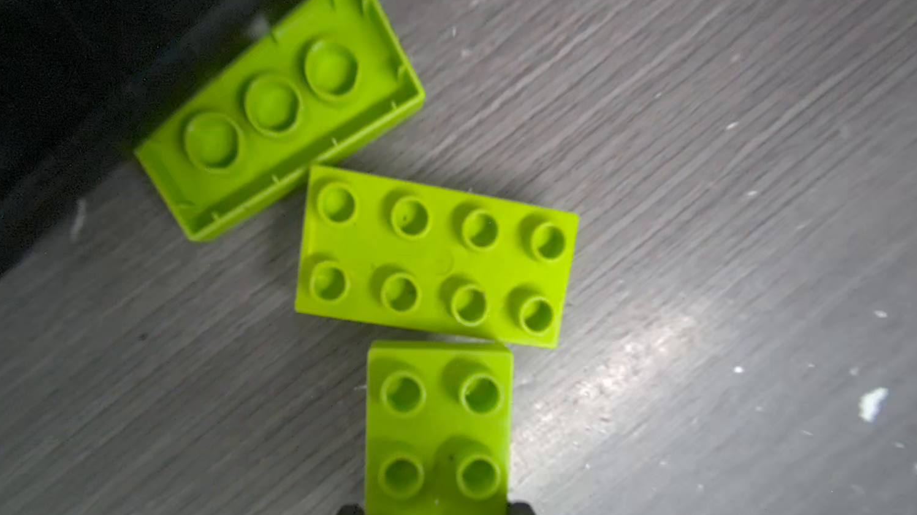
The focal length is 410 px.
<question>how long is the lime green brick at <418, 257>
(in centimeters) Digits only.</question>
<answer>6.2</answer>
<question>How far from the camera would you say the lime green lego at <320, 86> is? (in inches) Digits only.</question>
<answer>3.8</answer>
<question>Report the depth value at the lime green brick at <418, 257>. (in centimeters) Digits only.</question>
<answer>9.5</answer>
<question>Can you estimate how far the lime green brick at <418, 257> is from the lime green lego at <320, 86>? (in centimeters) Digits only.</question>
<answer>4.5</answer>
